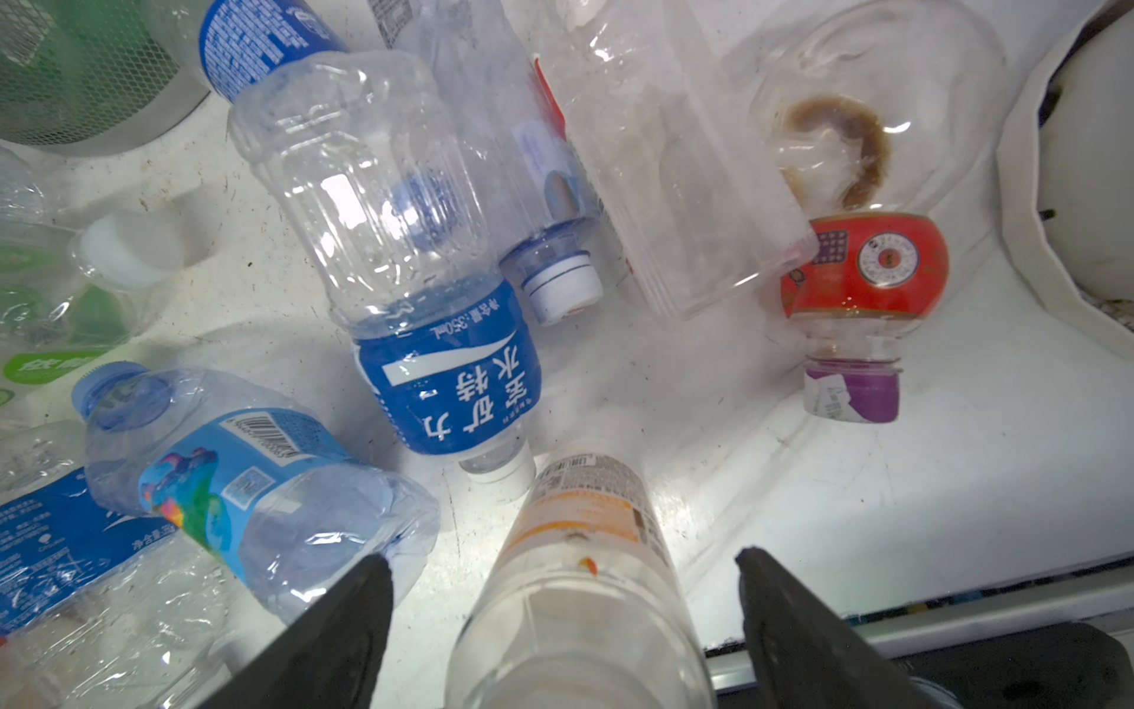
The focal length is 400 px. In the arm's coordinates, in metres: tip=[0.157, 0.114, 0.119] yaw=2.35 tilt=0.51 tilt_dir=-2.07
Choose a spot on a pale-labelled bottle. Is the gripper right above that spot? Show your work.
Pale-labelled bottle: pixel (576, 510)
Where the gripper would land: (556, 570)
Gap right in the image ≈ 0.003 m
Gap up in the image ≈ 0.006 m
Image right, in the arm's axes = (cos(yaw), sin(yaw)) = (cos(2.35), sin(2.35)) = (-0.703, 0.711)
Image up, in the arm's axes = (-sin(yaw), cos(yaw)) = (-0.711, -0.703)
Move = gap right * image right + gap up * image up = 0.003 * (-0.703, 0.711) + 0.006 * (-0.711, -0.703) = (-0.006, -0.002) m
Goal = tip + move = (0.157, 0.114) + (-0.006, -0.002) = (0.151, 0.112) m
Distance to move = sqrt((-0.006)^2 + (-0.002)^2) = 0.006 m
Lined up (within 0.02 m)? 0.006 < 0.02, so yes
